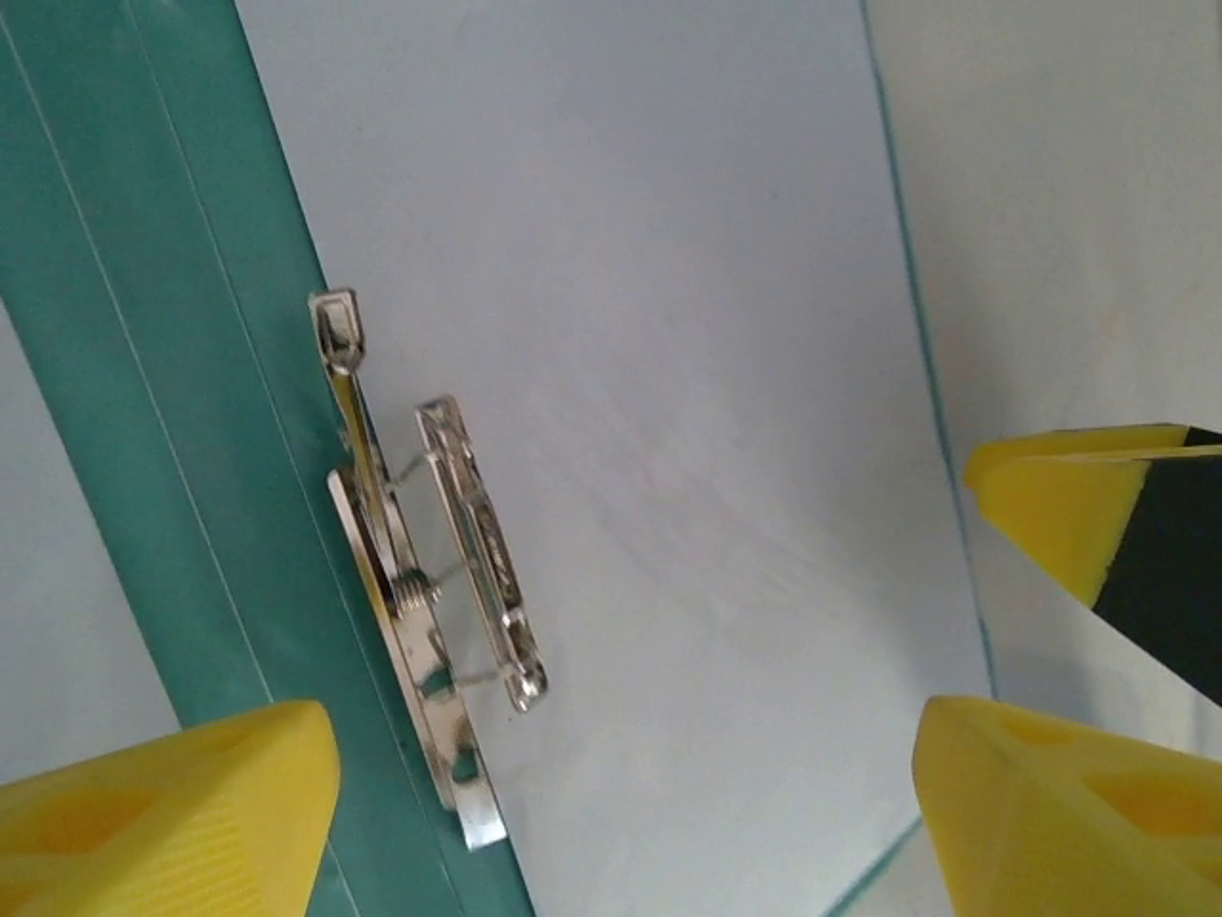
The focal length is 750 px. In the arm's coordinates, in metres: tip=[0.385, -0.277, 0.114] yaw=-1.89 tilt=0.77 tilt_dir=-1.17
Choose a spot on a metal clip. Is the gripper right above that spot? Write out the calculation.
Metal clip: pixel (428, 614)
Going straight down, the gripper lands at: (395, 632)
Gap right in the picture ≈ 0.009 m
Gap up in the picture ≈ 0.003 m
Picture right, in the arm's axes = (cos(yaw), sin(yaw)) = (cos(-1.89), sin(-1.89)) = (-0.314, -0.949)
Picture up, in the arm's axes = (-sin(yaw), cos(yaw)) = (0.949, -0.314)
Move = gap right × picture right + gap up × picture up = 0.009 × (-0.314, -0.949) + 0.003 × (0.949, -0.314) = (0.000, -0.009) m
New position = tip + move = (0.385, -0.277) + (0.000, -0.009) = (0.385, -0.286) m
Distance to move = √(0.000² + (-0.009)²) = 0.009 m
Lined up (within 0.02 m)? 0.009 < 0.02, so yes
